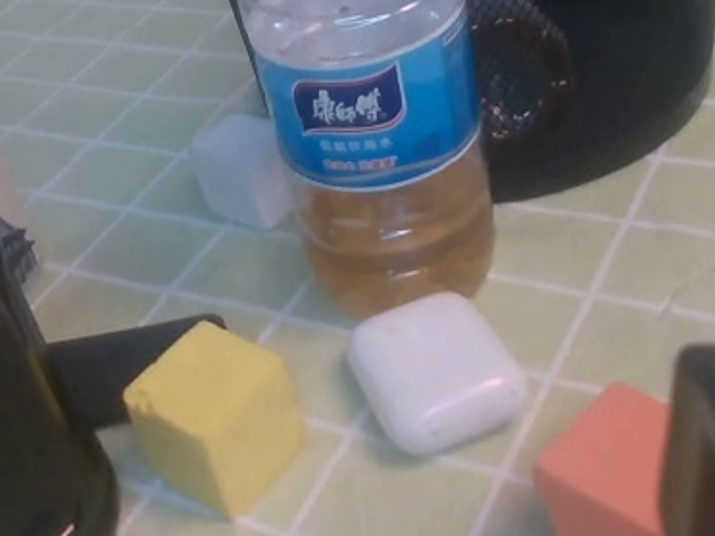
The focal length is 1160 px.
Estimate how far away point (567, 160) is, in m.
0.50
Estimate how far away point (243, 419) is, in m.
0.37
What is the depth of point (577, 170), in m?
0.50
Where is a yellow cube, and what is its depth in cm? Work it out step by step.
Pixel: (218, 423)
Endpoints: (162, 358), (277, 473)
Apparent size = √((277 − 162)² + (473 − 358)²) = 163 px
Real size ≈ 5.5 cm
Distance = focal length × real size ÷ apparent size = 1160 × 5.5 ÷ 163 = 39.1 cm
